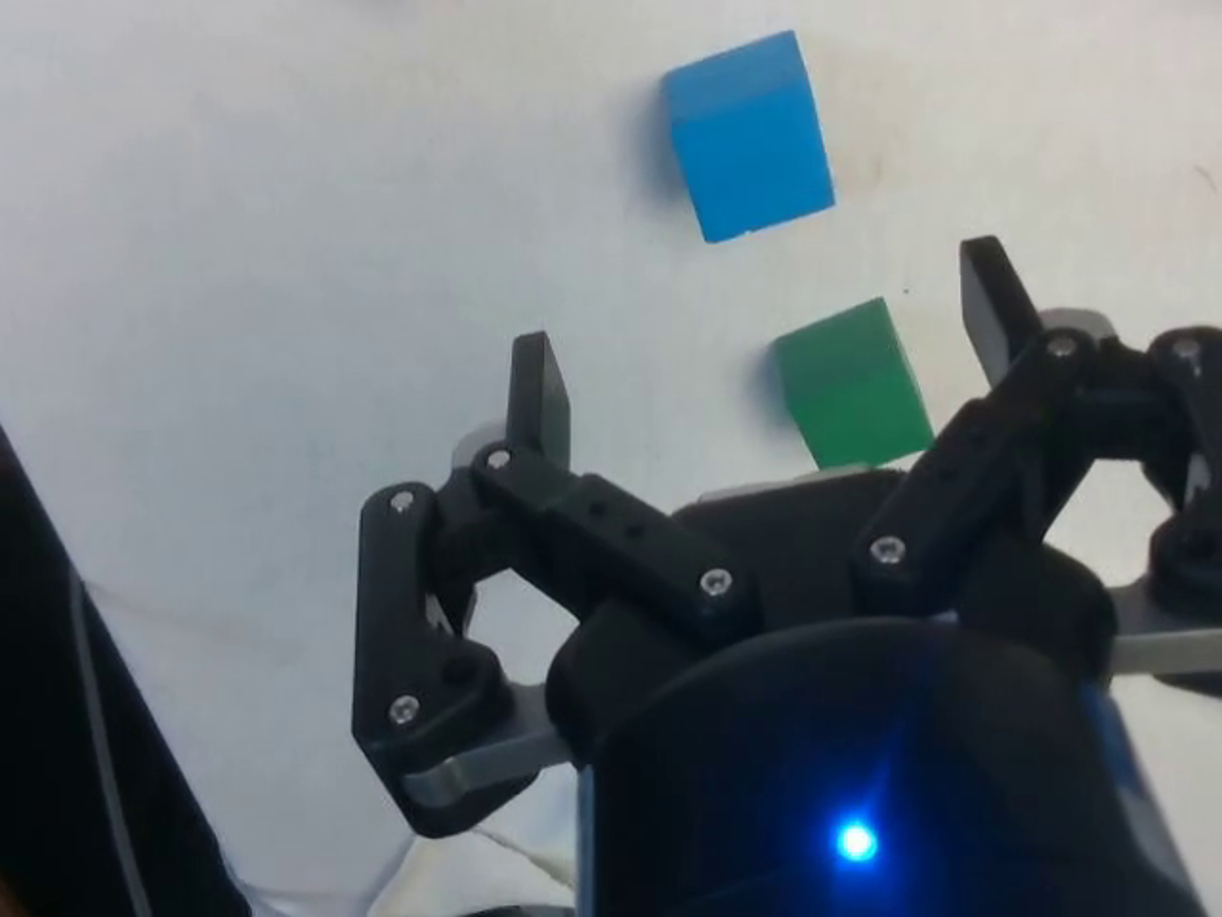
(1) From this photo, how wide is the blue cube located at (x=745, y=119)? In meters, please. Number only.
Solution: 0.049
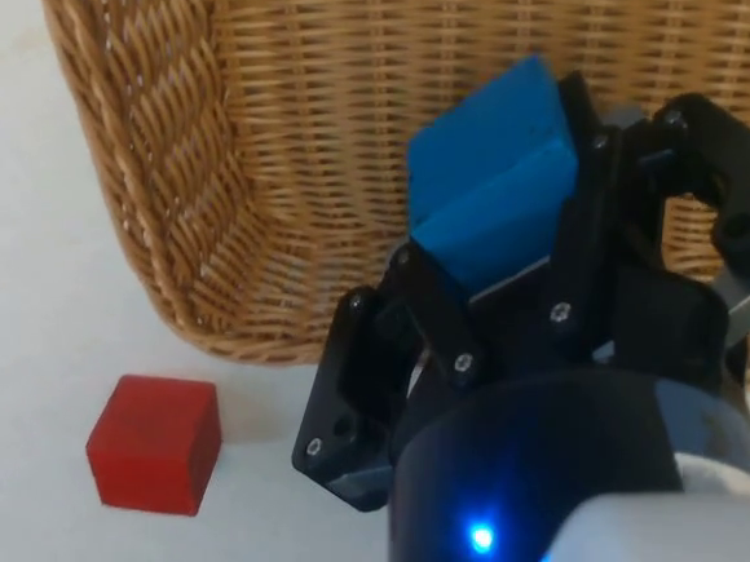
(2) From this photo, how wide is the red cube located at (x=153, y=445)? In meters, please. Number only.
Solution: 0.070
